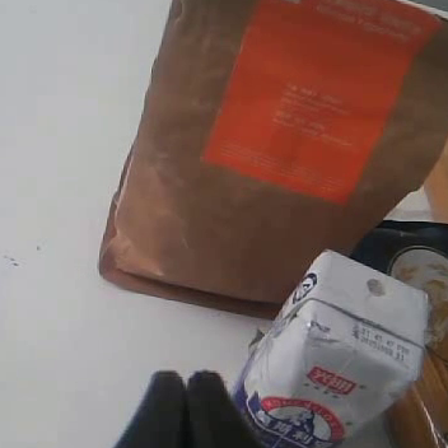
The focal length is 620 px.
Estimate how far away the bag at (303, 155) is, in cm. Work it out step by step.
Real size ≈ 12.0 cm
Edges: (144, 108), (413, 188)
Size in pixels = √((413 − 144)² + (188 − 108)²) = 281 px
Depth = focal length × real size / size in pixels = 620 × 12.0 / 281 = 26.5 cm
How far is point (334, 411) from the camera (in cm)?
23.8
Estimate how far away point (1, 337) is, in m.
0.291
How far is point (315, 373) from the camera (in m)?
0.225
